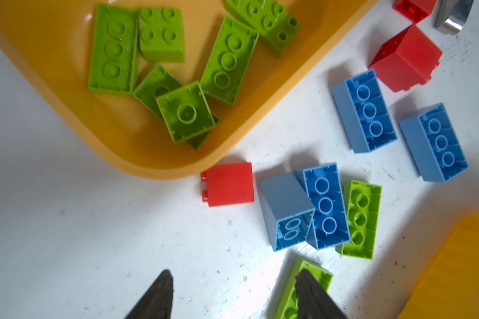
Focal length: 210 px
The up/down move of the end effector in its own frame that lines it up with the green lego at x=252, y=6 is 116 millimeters up.
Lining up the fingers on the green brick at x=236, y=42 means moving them 4 millimeters right and 91 millimeters up.
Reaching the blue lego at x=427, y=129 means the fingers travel 183 millimeters right, 23 millimeters up and 124 millimeters forward.
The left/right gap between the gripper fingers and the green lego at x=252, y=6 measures 18 millimeters right.
